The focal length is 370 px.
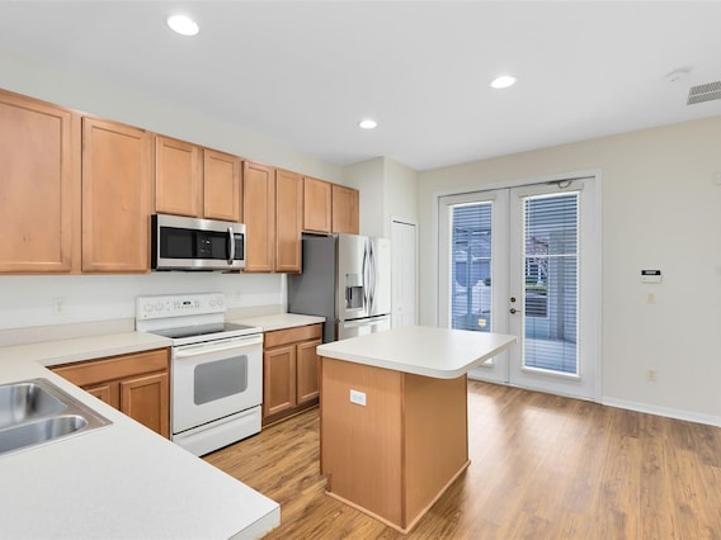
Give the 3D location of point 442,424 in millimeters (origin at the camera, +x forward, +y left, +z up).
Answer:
(2304, -505, -955)

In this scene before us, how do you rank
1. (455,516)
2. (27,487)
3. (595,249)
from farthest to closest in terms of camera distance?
(595,249), (455,516), (27,487)

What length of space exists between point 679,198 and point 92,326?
4988 mm

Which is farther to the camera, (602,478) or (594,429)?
(594,429)

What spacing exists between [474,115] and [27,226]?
332 cm

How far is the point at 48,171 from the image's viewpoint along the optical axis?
7.18 feet

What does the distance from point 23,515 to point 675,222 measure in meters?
4.55

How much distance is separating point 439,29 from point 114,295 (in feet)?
9.25

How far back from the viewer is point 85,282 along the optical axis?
8.50 ft

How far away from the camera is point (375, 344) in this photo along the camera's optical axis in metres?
2.30

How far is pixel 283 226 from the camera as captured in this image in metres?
3.64

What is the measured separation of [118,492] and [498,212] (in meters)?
4.37

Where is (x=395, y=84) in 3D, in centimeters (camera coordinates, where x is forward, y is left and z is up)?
(269, -25, 135)

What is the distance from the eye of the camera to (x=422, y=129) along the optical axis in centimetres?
357

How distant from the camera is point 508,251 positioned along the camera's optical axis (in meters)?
4.35

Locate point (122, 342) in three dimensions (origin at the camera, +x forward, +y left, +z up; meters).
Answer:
(2.38, 1.55, -0.47)

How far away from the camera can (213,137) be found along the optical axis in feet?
11.0

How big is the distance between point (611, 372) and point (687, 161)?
207cm

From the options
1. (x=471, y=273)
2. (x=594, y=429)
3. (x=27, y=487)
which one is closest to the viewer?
(x=27, y=487)

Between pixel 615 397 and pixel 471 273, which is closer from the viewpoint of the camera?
pixel 615 397

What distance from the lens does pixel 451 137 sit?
378cm

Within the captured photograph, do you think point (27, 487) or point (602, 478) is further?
point (602, 478)

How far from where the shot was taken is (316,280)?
12.5ft
